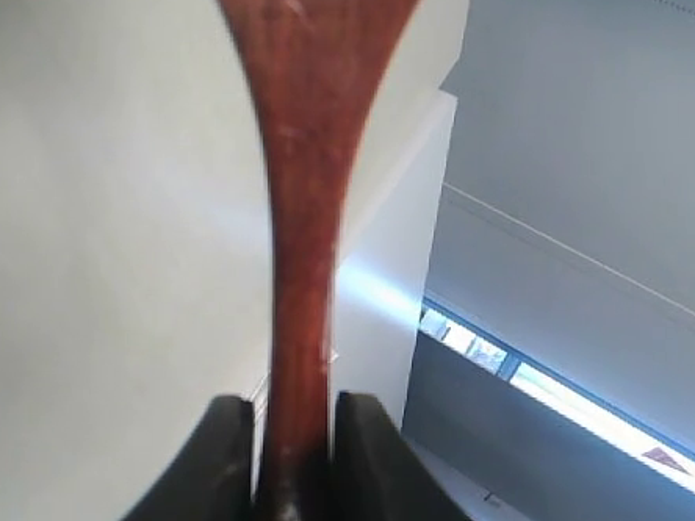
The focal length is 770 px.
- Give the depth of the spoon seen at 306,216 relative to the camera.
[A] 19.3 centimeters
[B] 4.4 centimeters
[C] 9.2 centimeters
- C
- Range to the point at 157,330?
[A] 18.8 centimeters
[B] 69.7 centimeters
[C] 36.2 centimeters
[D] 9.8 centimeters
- C
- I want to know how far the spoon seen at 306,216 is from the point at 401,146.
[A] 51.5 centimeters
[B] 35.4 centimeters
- A
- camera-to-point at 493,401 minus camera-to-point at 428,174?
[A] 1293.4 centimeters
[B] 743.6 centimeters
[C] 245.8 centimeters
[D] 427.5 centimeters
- C
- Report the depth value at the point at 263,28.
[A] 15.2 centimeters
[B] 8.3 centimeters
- B
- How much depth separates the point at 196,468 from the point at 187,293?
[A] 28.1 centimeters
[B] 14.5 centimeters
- A
